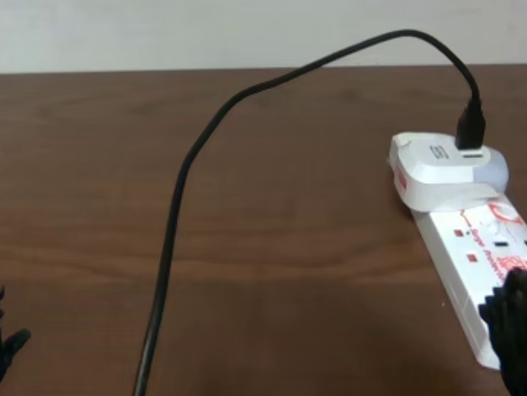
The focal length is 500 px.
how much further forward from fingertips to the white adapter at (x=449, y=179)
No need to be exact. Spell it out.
twenty-one centimetres
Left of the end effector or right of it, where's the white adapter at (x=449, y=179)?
right
